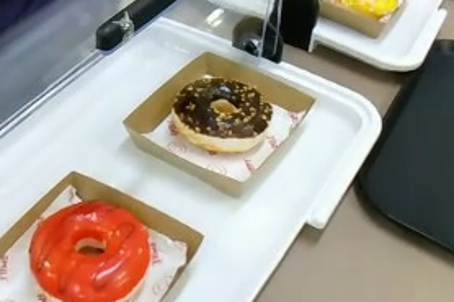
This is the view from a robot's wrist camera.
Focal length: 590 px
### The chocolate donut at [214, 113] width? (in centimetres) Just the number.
9.0

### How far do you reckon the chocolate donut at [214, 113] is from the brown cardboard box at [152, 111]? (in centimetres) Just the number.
6.1

